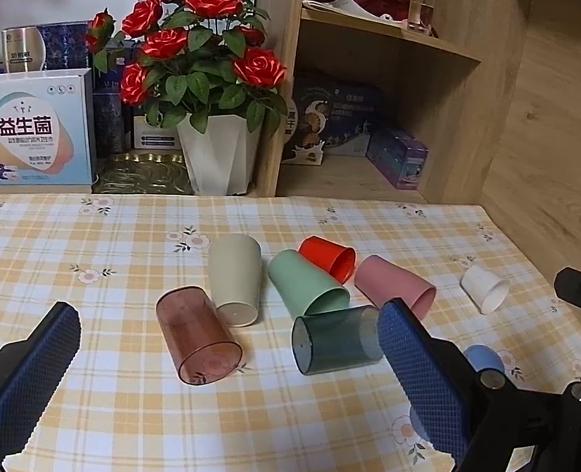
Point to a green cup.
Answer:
(305, 290)

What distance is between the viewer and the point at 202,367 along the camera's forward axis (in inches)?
13.65

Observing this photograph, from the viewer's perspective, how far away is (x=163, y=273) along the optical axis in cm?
49.5

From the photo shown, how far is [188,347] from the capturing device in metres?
0.338

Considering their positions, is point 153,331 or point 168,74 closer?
point 153,331

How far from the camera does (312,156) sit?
92.2 cm

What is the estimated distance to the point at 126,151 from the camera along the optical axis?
83.7cm

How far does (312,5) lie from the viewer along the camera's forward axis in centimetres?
50.2

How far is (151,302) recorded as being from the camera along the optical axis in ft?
1.471

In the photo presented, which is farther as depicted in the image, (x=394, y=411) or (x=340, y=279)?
(x=340, y=279)

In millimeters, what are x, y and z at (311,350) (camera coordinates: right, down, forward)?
(24, 119, 374)

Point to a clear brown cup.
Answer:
[198,334]

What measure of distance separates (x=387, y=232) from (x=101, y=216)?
0.520 metres

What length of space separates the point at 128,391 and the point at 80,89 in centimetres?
54.4

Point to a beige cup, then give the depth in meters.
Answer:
(236, 285), 0.432 meters

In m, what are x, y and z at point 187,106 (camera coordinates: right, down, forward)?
(-0.166, -0.214, 0.568)

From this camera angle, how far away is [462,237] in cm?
73.0

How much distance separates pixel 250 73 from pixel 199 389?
1.407 ft

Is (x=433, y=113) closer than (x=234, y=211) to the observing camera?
No

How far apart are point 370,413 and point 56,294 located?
16.40 inches
